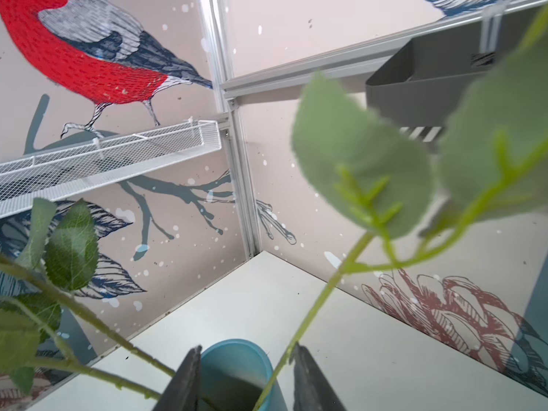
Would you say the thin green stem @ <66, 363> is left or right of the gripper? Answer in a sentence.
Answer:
Horizontally, the thin green stem @ <66, 363> is offset from the gripper to the left.
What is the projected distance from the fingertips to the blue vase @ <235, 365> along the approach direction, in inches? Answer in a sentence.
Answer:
In the gripper's forward direction, the gap from the tips to the blue vase @ <235, 365> measures 3.2 inches.
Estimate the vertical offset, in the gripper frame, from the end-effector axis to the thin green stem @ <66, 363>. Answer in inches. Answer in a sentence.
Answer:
In the gripper's own frame, the vertical correction needed to align with the thin green stem @ <66, 363> is 1.3 inches down.
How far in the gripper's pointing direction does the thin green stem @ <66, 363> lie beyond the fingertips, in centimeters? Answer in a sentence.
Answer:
In the gripper's forward direction, the gap from the tips to the thin green stem @ <66, 363> measures 2.1 centimeters.
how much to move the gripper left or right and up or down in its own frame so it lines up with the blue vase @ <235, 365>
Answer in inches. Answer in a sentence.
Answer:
Aligning the claw with the blue vase @ <235, 365> in the tool frame takes 0.4 inches left and 4.9 inches down.
